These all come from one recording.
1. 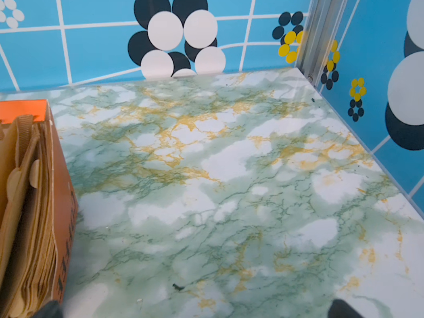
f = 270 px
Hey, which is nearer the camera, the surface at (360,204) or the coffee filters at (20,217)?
the coffee filters at (20,217)
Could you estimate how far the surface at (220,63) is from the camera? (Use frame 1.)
around 0.478 m
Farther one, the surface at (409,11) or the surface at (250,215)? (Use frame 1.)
the surface at (409,11)
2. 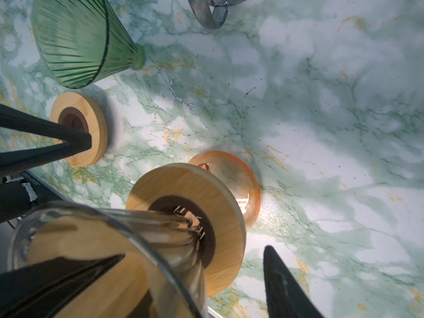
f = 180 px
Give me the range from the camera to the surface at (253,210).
around 0.215 m
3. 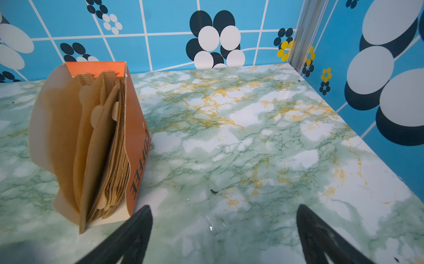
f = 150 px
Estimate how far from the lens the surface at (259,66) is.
around 0.397 m
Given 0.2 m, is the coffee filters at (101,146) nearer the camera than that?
yes
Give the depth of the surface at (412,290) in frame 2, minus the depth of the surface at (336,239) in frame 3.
0.102 m
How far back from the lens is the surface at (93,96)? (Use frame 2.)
around 0.279 m
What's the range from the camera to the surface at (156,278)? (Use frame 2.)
around 0.064 m
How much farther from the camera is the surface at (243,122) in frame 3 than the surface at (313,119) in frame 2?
0.082 m
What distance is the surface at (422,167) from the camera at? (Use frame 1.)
around 0.333 m
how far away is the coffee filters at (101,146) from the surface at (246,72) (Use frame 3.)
around 0.330 m
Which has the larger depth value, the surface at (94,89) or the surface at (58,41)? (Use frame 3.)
the surface at (58,41)
